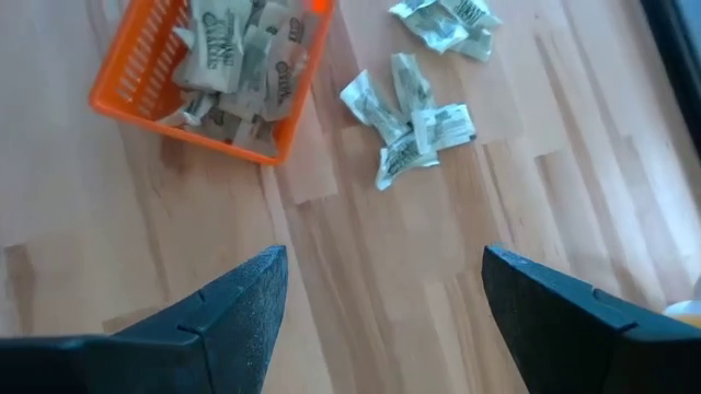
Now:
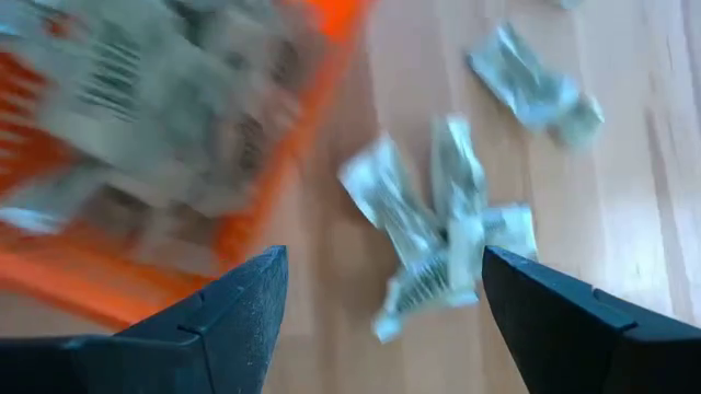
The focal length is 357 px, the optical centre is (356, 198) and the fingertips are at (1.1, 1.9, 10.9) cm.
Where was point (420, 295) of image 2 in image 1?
[401, 162]
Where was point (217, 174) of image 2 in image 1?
[270, 97]
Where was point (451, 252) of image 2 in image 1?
[417, 134]
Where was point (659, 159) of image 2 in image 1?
[549, 62]
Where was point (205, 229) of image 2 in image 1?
[268, 131]
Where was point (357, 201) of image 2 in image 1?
[353, 110]
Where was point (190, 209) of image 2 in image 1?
[260, 121]
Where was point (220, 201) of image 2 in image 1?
[274, 114]
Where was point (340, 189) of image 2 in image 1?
[341, 106]
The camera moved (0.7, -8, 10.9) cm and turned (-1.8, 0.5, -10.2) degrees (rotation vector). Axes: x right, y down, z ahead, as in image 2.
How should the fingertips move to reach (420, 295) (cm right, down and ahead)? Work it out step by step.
Match in image 1: (401, 162)
Lens distortion: small
Corrected for the turn = (401, 162) rotated by (1.8, -0.5, 10.2) degrees = (405, 159)
Parallax in y = 159 − 295 = -136 px
Pixels from centre = 159 − 198 = -39 px
Depth = (focal length × move down − pixels from centre × move ahead) ÷ parallax = (357 × (-8) − (-39) × 10.9) ÷ (-136) = (-2856 − (-425.1)) ÷ (-136) = -2430.9 ÷ (-136) = 17.9 cm
Right of the camera = (x − centre x) × depth ÷ focal length = (420 − 356) × 17.9 ÷ 357 = 3.2 cm
Down from the camera = (y − centre y) × depth ÷ focal length = (295 − 198) × 17.9 ÷ 357 = 4.9 cm
Offset = (right, down, depth) − fingertips = (3.2, 4.9, 17.9) − (1.1, 1.9, 10.9) = (2.1, 3.0, 7.0) cm
Is that point where the fingertips would close? no
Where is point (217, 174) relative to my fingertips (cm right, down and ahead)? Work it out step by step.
Match in image 1: (270, 97)
Lens distortion: small
Corrected for the turn = (270, 97) rotated by (1.8, -0.5, 10.2) degrees = (286, 70)
Parallax in y = 70 − 174 = -104 px
Pixels from centre = 70 − 198 = -128 px
Depth = (focal length × move down − pixels from centre × move ahead) ÷ parallax = (357 × (-8) − (-128) × 10.9) ÷ (-104) = (-2856 − (-1395.2)) ÷ (-104) = -1460.8 ÷ (-104) = 14.0 cm
Right of the camera = (x − centre x) × depth ÷ focal length = (217 − 356) × 14.0 ÷ 357 = -5.5 cm
Down from the camera = (y − centre y) × depth ÷ focal length = (174 − 198) × 14.0 ÷ 357 = -0.9 cm
Offset = (right, down, depth) − fingertips = (-5.5, -0.9, 14.0) − (1.1, 1.9, 10.9) = (-6.6, -2.8, 3.1) cm
Is that point where the fingertips would close? no
